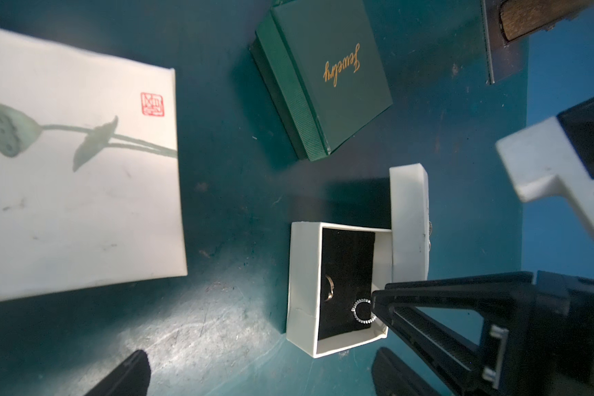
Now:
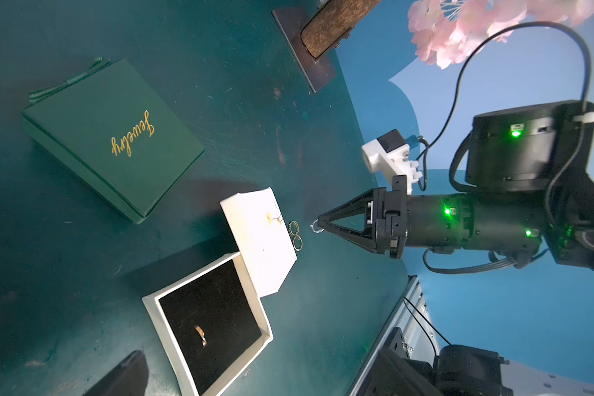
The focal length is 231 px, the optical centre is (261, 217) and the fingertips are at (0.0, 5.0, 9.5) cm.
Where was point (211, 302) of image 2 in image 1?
[345, 263]
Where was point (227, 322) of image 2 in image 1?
[350, 293]
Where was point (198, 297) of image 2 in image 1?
[338, 251]
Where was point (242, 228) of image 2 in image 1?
[403, 205]
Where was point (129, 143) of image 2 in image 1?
[337, 73]
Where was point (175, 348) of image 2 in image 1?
[317, 280]
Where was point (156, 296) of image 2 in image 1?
[320, 223]
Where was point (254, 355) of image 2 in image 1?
[363, 341]
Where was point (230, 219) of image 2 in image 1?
[393, 190]
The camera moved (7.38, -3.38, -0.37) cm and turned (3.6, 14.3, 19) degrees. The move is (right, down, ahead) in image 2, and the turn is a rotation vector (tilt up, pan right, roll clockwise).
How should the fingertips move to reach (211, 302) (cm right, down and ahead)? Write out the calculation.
Same point in image 1: (345, 263)
Lens distortion: small
Corrected for the turn = (345, 263) rotated by (-3.6, -14.3, -19) degrees = (297, 255)
Disparity in x = 297 - 211 = 86 px
Pixels from centre = 297 - 261 = 36 px
Depth = (focal length × move right - pixels from centre × move ahead) / disparity = (231 × 7.38 - 36 × (-0.37)) / 86 = (1704.78 - (-13.32)) / 86 = 1718.1 / 86 = 20.0 cm
Right of the camera ≈ -4.3 cm
Down from the camera ≈ 6.8 cm
Offset = (right, down, depth) - fingertips = (-4.3, 6.8, 20.0) - (0.0, 5.0, 9.5) = (-4.3, 1.8, 10.5) cm
Is that point where the fingertips would close? no
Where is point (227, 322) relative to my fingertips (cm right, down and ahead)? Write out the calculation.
Same point in image 1: (350, 293)
Lens distortion: small
Corrected for the turn = (350, 293) rotated by (-3.6, -14.3, -19) degrees = (311, 281)
Disparity in x = 311 - 227 = 84 px
Pixels from centre = 311 - 261 = 50 px
Depth = (focal length × move right - pixels from centre × move ahead) / disparity = (231 × 7.38 - 50 × (-0.37)) / 84 = (1704.78 - (-18.5)) / 84 = 1723.28 / 84 = 20.5 cm
Right of the camera ≈ -3.0 cm
Down from the camera ≈ 8.7 cm
Offset = (right, down, depth) - fingertips = (-3.0, 8.7, 20.5) - (0.0, 5.0, 9.5) = (-3.0, 3.7, 11.0) cm
Is that point where the fingertips would close? no
